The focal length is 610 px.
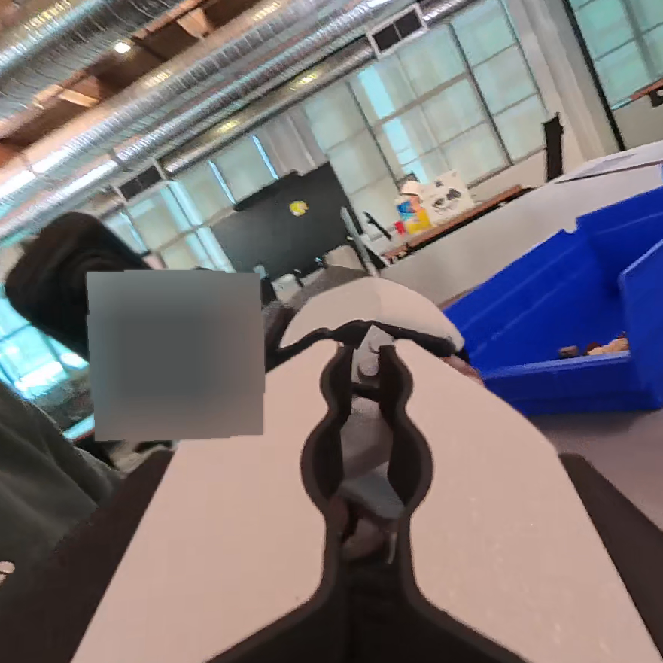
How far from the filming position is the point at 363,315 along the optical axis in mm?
165

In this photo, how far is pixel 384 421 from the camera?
13.7cm

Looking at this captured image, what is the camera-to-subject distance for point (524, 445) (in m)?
0.094

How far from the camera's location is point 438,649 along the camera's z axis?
0.065 metres

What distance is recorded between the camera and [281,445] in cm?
9.6

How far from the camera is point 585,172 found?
1.623 m

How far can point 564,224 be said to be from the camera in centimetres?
98.7
